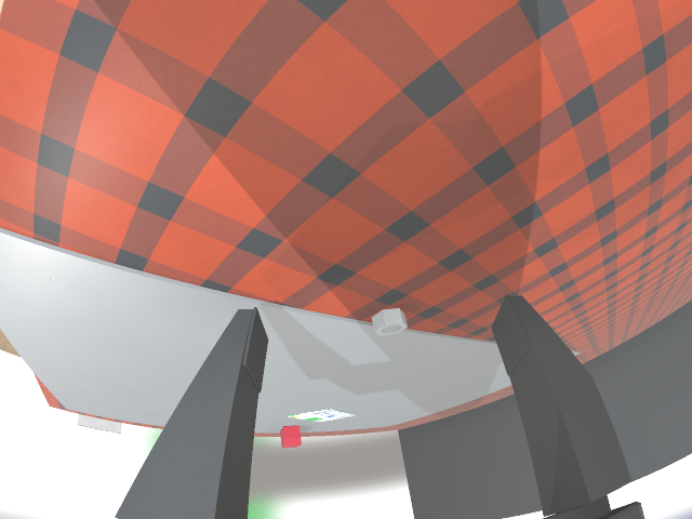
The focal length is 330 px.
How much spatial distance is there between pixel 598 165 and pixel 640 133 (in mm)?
20

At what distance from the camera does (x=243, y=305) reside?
11.1 cm

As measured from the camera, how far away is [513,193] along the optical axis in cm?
8.4

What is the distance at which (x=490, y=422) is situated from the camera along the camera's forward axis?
66.0cm

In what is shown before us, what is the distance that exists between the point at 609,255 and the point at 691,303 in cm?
64.5

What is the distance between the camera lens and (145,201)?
6.8 centimetres

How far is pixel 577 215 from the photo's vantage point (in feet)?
0.32

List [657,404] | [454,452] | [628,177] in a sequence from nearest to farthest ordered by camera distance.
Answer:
[628,177] < [657,404] < [454,452]

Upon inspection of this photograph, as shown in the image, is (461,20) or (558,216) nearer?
(461,20)

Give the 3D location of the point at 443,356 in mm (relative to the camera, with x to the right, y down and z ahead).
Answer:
(66, 65, 207)

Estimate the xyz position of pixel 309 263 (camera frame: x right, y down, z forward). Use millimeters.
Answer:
(-11, 1, 99)

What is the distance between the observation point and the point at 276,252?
92 mm

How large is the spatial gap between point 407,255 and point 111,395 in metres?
0.28

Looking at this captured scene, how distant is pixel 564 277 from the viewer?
0.14m

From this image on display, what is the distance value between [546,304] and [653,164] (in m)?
0.11

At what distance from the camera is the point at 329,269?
0.10 m

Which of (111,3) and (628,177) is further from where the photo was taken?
(628,177)

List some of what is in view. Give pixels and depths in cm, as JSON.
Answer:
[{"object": "nut", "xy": [389, 319], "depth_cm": 13.1}, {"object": "card", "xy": [321, 412], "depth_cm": 32.7}, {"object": "block", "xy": [290, 437], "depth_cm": 39.9}]
